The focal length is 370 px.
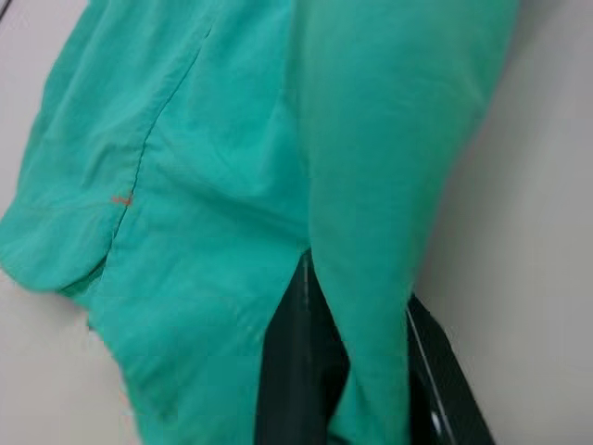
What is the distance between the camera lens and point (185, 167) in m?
0.114

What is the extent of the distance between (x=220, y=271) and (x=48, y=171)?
10.6 cm

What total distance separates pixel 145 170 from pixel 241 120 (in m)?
0.038

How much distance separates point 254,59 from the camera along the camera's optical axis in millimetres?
123

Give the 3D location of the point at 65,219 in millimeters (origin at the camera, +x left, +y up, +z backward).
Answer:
(88, 1, -137)

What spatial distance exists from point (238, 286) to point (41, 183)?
116mm

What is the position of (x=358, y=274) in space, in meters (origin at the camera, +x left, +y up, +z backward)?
(-0.011, -0.010, -0.066)

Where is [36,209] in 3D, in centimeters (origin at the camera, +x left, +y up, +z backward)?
(10.7, 0.5, -14.8)

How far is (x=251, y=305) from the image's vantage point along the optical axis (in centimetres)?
9.1

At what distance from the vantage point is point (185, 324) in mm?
93

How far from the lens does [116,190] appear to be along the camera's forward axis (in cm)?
12.8

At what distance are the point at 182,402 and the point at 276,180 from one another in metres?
0.060

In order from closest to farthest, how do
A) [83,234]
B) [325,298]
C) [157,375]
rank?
[325,298] < [157,375] < [83,234]

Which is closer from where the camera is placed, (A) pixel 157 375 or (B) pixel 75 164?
(A) pixel 157 375

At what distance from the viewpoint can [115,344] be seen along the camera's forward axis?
10.4 centimetres

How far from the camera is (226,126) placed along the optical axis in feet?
0.382

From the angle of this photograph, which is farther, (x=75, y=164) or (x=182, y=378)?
(x=75, y=164)

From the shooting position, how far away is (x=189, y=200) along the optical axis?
0.369ft

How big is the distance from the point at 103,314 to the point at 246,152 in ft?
0.221

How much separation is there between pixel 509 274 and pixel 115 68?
16.7 centimetres

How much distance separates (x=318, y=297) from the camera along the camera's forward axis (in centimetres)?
6.4

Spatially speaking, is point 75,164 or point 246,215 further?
point 75,164

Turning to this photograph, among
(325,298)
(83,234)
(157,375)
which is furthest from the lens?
(83,234)
